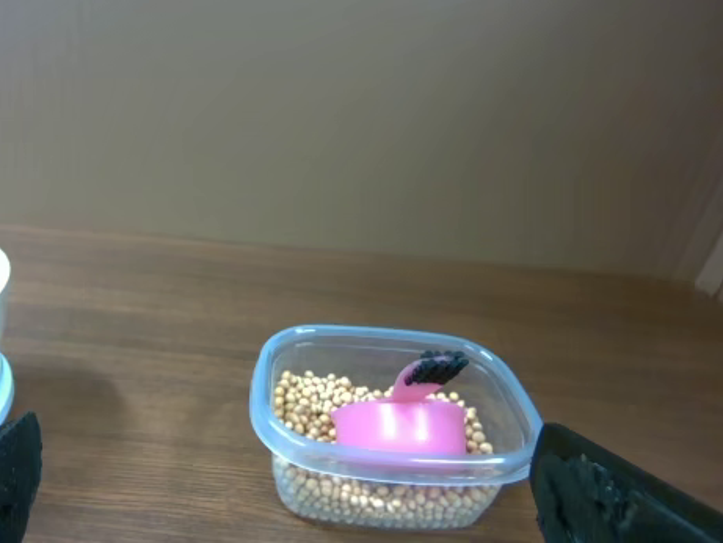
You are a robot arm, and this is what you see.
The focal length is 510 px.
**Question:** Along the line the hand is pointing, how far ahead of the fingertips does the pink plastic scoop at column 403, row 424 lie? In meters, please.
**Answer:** 0.129 m

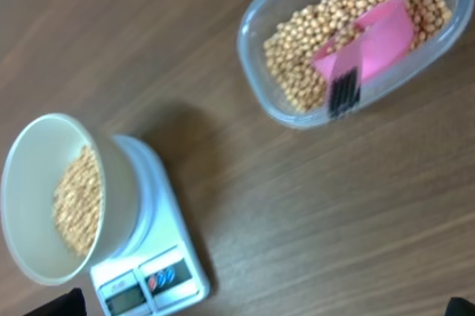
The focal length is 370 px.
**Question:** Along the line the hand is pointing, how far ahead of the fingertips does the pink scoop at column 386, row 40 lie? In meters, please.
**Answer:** 0.184 m

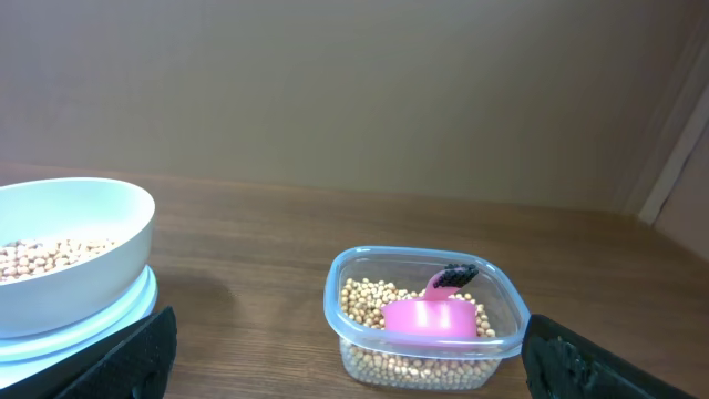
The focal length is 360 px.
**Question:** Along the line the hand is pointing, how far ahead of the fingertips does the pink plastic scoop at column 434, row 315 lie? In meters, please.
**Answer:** 0.129 m

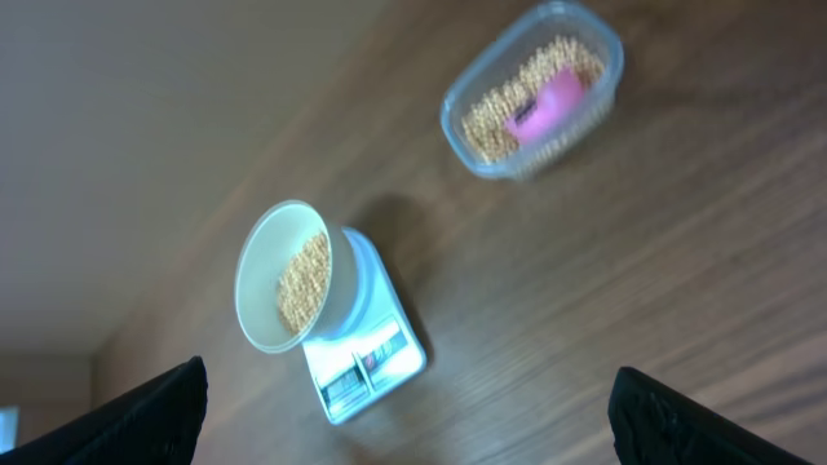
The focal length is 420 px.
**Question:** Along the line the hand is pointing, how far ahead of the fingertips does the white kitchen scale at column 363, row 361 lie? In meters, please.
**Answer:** 0.298 m

